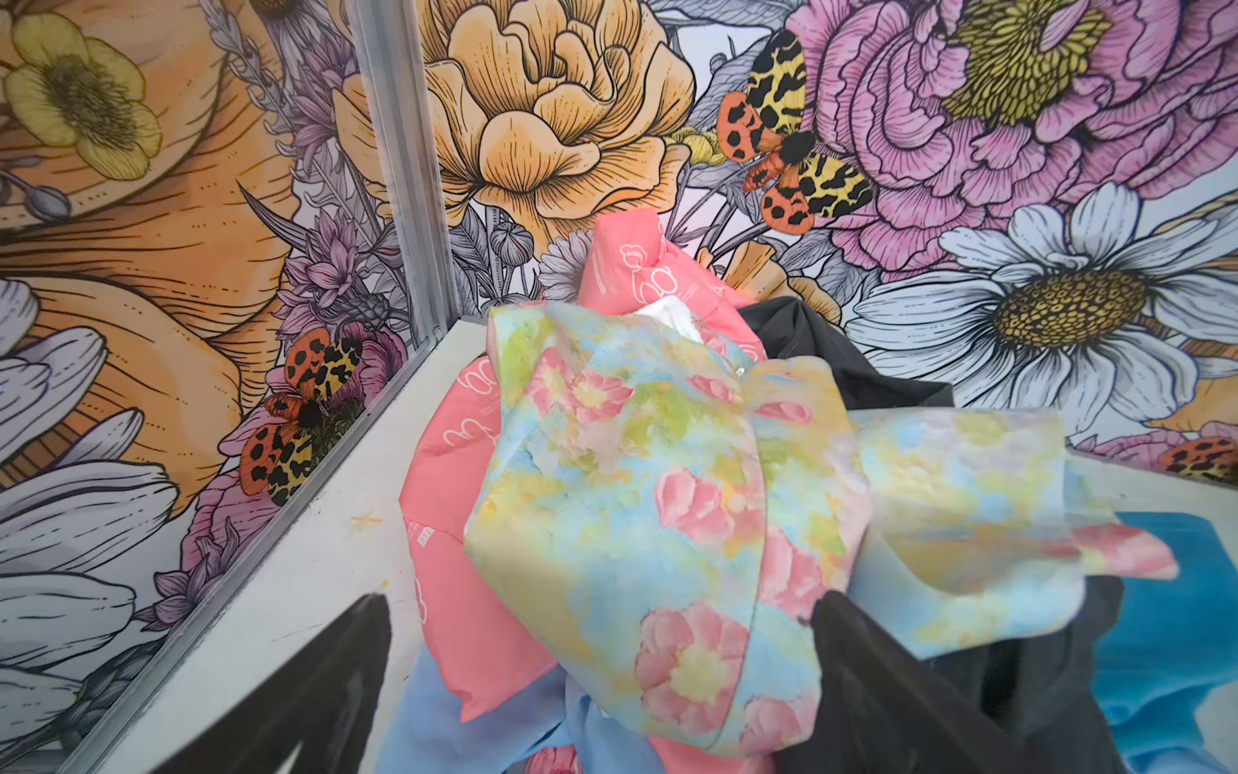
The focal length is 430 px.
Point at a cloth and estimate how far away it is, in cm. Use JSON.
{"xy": [668, 520], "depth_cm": 17.8}
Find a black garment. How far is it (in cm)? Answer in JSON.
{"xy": [788, 326], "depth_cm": 40.6}
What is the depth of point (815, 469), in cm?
20.8
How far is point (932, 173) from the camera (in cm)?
36.3
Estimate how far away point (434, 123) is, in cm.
43.1
